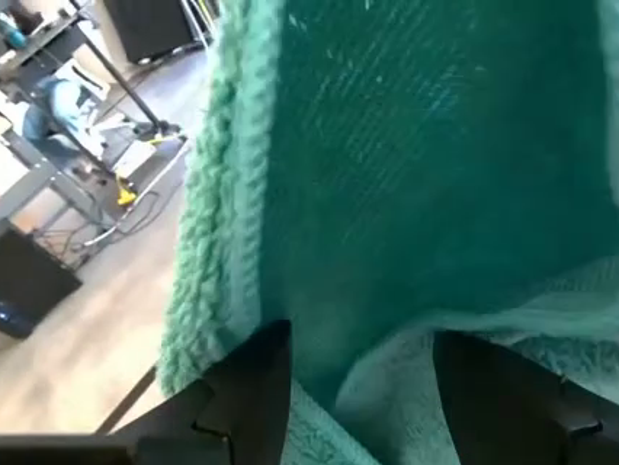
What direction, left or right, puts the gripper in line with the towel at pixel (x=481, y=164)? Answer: right
